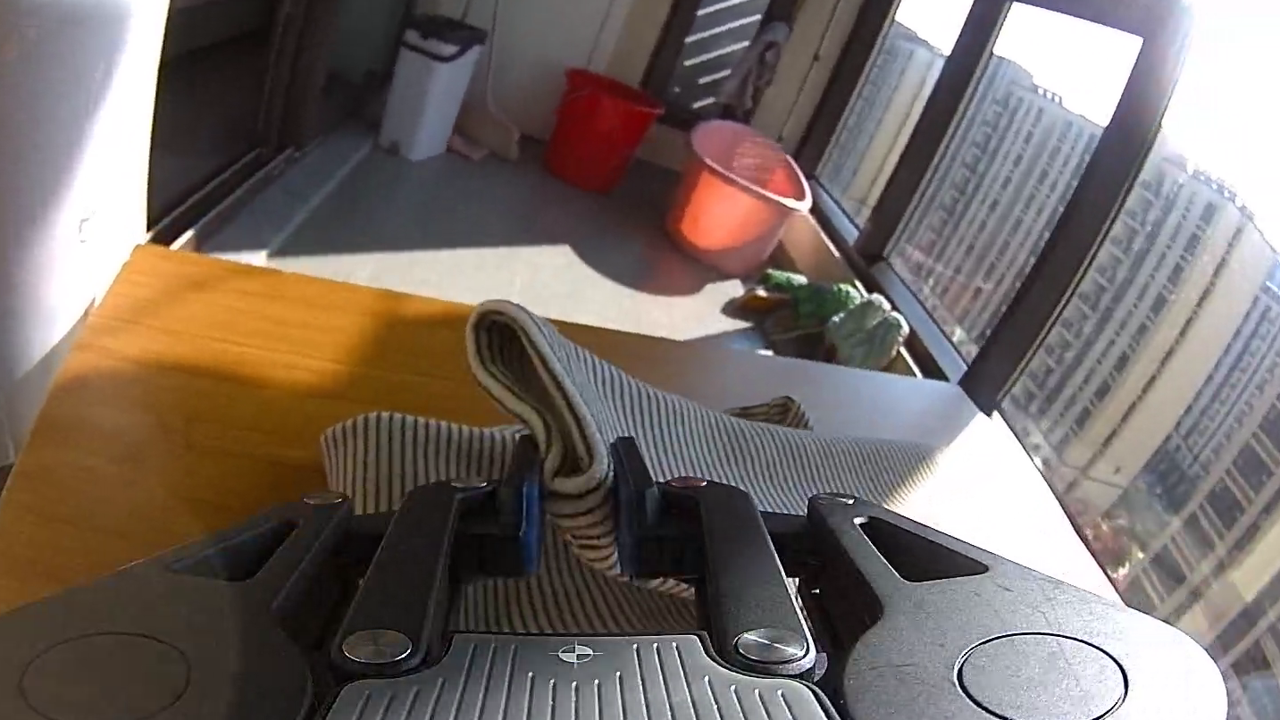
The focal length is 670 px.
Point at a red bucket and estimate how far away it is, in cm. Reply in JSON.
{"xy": [602, 141], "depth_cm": 206.7}
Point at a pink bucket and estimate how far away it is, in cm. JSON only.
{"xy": [737, 209], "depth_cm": 189.9}
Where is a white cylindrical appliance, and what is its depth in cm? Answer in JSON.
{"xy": [7, 146], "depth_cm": 15.8}
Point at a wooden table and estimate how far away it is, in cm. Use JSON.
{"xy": [213, 361], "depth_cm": 24.7}
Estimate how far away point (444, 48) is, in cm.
171.6
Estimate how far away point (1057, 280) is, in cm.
110.3
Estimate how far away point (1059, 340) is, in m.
1.12
